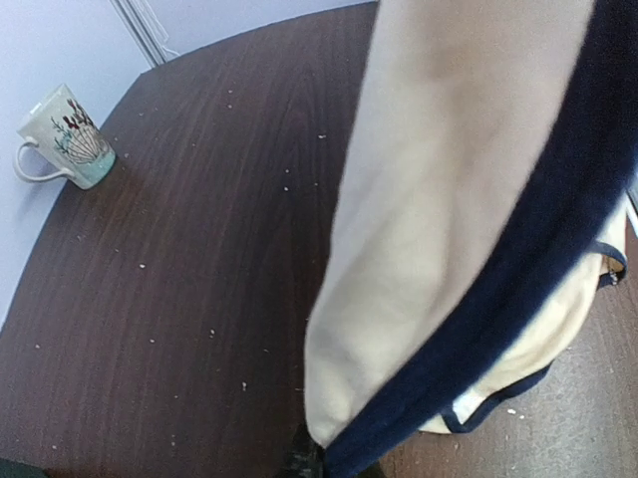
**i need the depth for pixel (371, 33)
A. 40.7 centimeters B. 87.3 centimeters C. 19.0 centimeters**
A

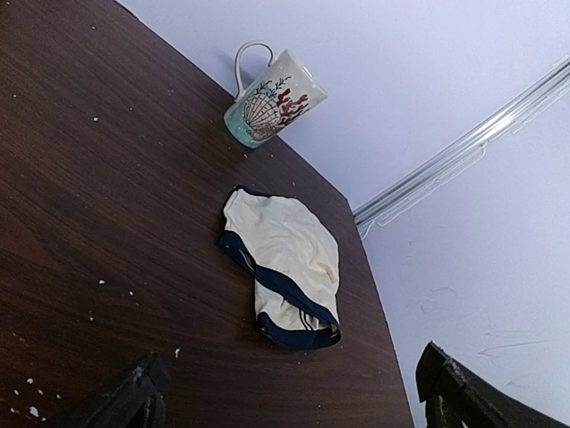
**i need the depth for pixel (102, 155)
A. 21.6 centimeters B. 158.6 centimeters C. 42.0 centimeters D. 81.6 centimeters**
A

